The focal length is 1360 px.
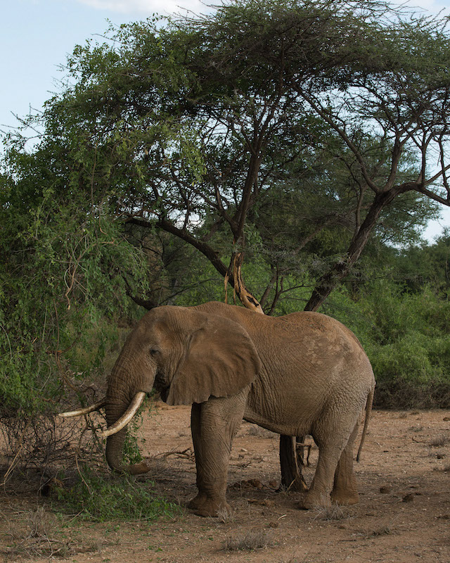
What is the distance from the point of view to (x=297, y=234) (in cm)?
2587

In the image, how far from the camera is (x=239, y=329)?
15.0 metres

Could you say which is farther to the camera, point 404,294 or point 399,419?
point 404,294

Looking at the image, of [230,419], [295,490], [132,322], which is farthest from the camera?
[132,322]

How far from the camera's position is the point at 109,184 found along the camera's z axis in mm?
16187

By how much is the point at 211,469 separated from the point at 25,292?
2714 mm

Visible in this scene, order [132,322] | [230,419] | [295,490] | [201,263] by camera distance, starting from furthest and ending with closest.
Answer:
[132,322]
[201,263]
[295,490]
[230,419]

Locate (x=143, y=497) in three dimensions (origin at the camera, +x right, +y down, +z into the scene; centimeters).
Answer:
(-85, 226, 1425)

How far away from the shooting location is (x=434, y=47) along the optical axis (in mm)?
18500

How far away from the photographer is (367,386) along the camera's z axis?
1577cm

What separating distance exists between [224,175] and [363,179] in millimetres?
4200

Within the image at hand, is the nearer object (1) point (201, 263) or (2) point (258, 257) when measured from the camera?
(2) point (258, 257)

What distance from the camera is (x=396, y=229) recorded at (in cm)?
2606

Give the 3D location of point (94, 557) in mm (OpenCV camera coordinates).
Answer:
(-1102, 2331, 11516)

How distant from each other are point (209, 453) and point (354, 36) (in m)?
6.21

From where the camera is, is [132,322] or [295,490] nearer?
[295,490]

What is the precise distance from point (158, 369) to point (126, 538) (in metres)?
2.41

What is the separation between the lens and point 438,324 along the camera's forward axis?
40.0 meters

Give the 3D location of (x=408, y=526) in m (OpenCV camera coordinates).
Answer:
(1.81, 2.40, 13.41)

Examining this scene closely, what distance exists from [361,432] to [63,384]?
1433 cm

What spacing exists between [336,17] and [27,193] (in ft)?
14.6

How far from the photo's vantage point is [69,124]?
17000 mm

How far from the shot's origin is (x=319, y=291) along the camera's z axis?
66.0ft
